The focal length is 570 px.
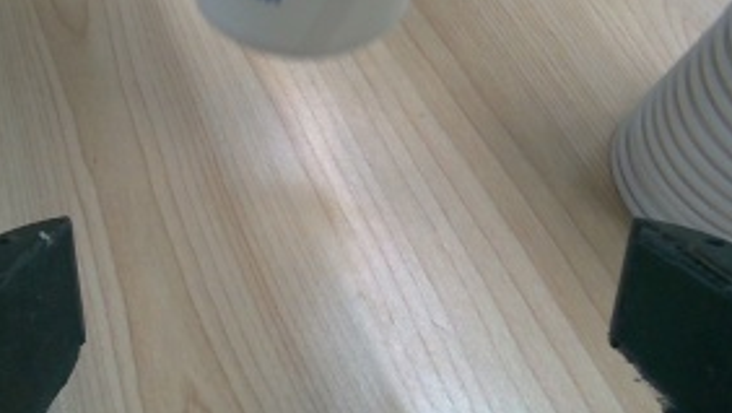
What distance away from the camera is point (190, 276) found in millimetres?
164

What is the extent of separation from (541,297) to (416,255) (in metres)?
0.04

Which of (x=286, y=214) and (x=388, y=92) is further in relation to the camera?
(x=388, y=92)

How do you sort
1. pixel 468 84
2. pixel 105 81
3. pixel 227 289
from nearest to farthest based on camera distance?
pixel 227 289 < pixel 105 81 < pixel 468 84

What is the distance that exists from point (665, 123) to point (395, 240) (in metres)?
0.09

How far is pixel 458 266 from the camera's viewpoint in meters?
0.18

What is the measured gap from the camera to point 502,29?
0.23 metres

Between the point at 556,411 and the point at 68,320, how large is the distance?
133 mm

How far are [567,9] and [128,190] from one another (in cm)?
19.0

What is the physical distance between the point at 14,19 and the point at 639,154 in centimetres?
22.9

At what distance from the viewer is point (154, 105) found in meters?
0.19

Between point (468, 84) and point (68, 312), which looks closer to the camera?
point (68, 312)

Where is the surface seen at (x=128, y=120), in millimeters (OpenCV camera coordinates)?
(-82, -30, 187)

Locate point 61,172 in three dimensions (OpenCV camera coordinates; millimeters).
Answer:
(-100, -11, 174)

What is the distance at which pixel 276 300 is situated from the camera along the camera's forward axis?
16.5cm

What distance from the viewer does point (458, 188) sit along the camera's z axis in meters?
0.19

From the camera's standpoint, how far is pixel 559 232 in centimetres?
19.1

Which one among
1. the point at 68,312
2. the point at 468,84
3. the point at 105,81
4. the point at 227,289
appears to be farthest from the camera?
the point at 468,84

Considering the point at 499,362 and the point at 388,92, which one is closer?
the point at 499,362

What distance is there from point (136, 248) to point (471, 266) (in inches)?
4.06

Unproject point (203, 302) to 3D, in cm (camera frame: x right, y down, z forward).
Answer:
(-4.8, 2.8, 16.1)

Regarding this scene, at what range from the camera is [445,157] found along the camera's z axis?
19.9 centimetres

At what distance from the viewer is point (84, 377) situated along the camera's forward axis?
145mm
